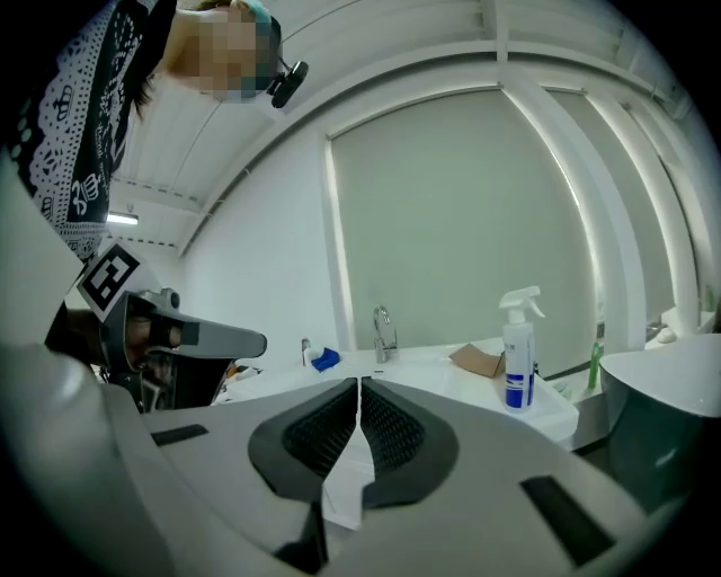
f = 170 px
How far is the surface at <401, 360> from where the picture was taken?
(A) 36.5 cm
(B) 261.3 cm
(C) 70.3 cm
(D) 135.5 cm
C
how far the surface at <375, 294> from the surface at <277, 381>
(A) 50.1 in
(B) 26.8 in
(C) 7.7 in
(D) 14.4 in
B
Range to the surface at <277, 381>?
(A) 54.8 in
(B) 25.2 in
B
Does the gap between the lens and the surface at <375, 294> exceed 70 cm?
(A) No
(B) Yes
B
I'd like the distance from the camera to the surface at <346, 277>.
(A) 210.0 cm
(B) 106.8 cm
B
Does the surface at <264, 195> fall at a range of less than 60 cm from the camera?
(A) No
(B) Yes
A
